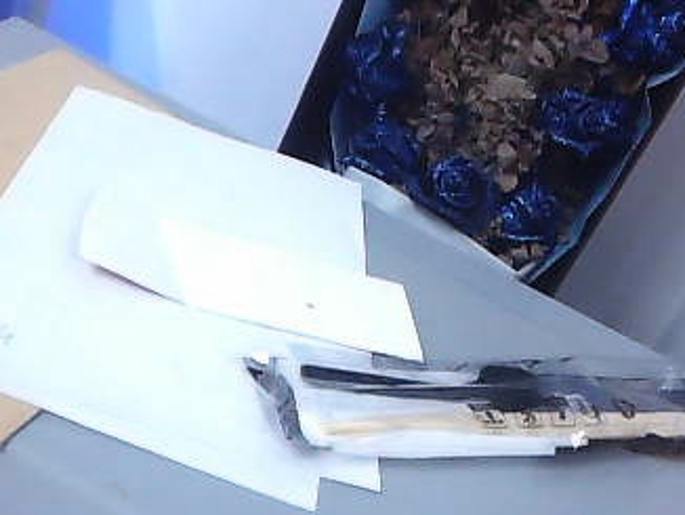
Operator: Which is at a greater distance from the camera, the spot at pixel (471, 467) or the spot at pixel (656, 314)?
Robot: the spot at pixel (656, 314)
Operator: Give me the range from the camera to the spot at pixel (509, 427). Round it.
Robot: around 35 centimeters
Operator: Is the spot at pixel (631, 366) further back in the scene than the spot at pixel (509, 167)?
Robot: no
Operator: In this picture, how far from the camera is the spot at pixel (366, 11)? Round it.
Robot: around 62 centimeters
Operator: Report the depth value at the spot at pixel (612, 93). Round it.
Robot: around 60 centimeters
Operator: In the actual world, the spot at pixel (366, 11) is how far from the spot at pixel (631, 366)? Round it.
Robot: around 31 centimeters
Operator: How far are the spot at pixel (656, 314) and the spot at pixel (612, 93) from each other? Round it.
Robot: around 25 centimeters
